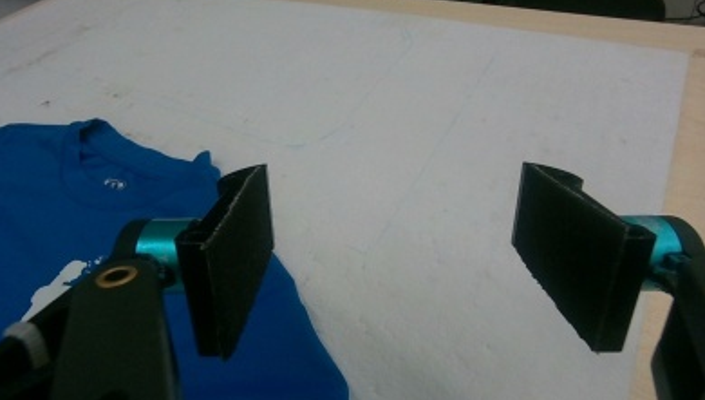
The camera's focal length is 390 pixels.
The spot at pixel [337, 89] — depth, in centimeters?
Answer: 31.3 centimeters
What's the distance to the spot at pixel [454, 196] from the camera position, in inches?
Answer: 8.8 inches
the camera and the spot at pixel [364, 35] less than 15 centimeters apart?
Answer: No
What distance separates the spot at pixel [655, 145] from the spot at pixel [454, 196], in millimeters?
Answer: 121 millimeters
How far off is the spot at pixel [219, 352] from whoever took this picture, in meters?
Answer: 0.079 meters
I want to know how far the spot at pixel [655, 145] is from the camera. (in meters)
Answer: 0.225 meters
